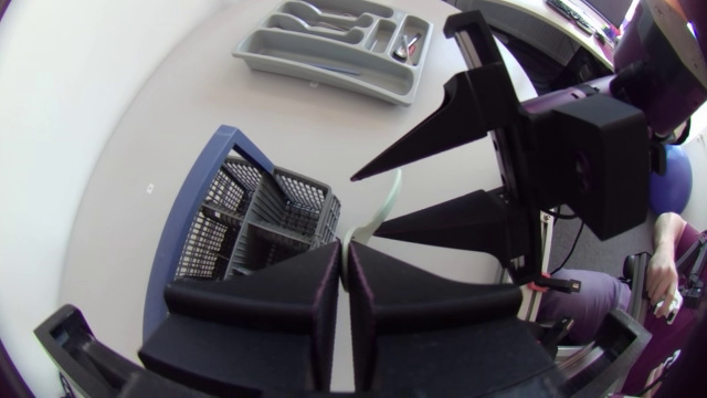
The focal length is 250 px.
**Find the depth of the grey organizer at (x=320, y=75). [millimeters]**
401 mm

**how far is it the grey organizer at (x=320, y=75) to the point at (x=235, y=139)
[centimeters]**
27.6 cm

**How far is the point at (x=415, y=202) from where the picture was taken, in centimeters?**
35.7 cm

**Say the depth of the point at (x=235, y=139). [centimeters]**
17.2 cm

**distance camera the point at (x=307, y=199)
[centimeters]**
30.2 cm

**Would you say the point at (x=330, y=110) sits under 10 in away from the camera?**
No

